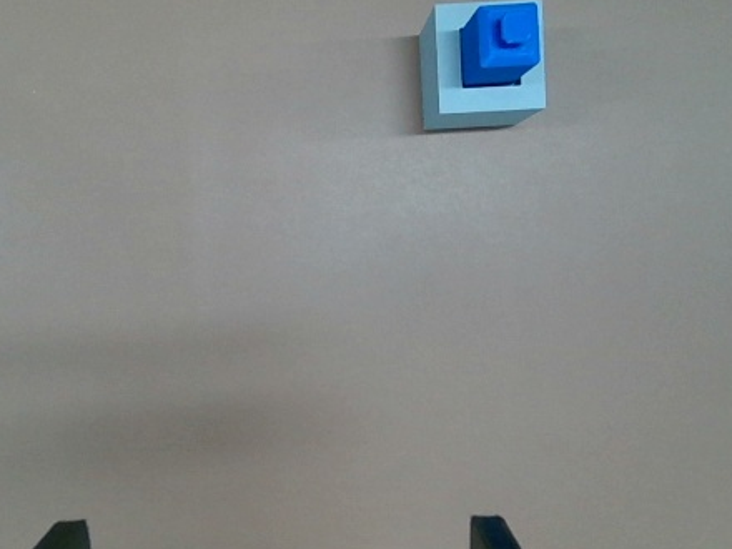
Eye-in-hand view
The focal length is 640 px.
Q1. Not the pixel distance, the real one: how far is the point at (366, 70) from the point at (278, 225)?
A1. 6.7 inches

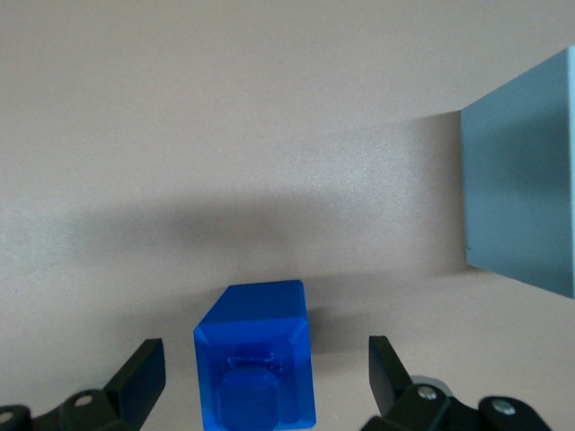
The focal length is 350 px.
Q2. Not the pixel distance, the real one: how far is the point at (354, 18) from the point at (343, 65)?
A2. 1.1 inches

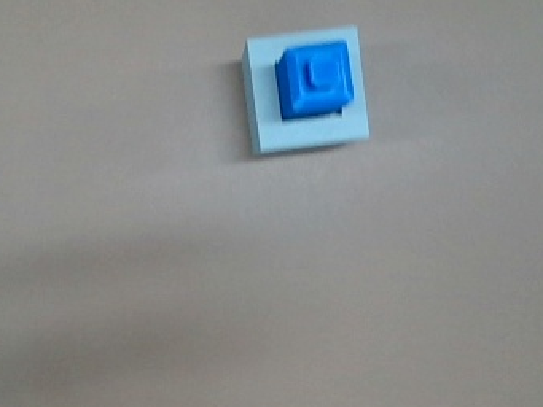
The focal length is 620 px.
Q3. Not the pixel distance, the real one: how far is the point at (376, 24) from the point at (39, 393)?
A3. 18.5 inches

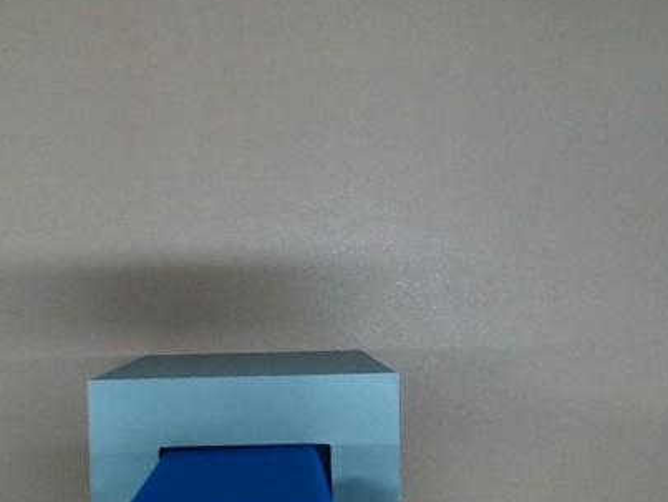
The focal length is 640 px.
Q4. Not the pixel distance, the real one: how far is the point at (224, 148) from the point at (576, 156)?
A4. 5.8 inches

